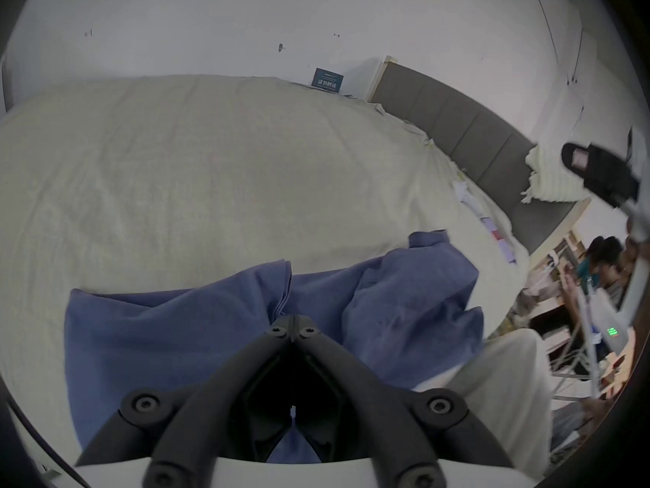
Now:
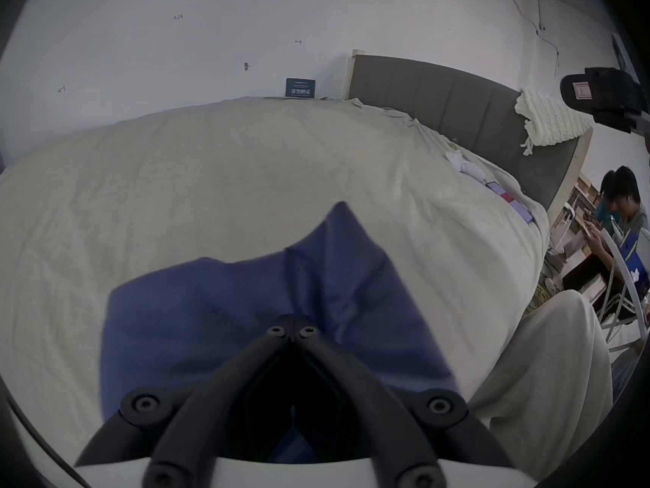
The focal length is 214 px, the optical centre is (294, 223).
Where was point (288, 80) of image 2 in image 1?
[318, 71]
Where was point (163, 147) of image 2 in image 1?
[196, 118]
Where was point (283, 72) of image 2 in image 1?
[314, 62]
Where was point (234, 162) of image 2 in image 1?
[268, 151]
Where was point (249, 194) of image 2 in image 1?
[284, 188]
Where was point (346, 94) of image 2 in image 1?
[369, 97]
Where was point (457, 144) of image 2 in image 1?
[465, 174]
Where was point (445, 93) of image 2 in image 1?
[465, 124]
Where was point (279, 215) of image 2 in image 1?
[310, 213]
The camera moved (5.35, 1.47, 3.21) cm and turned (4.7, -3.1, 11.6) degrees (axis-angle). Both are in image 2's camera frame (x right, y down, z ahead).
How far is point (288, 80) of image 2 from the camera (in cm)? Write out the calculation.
Match in image 1: (318, 71)
Lens distortion: too large to triangulate
Depth: about 99.6 cm
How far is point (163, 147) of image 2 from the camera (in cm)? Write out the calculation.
Match in image 1: (196, 118)
Lens distortion: too large to triangulate
Depth: about 37.7 cm
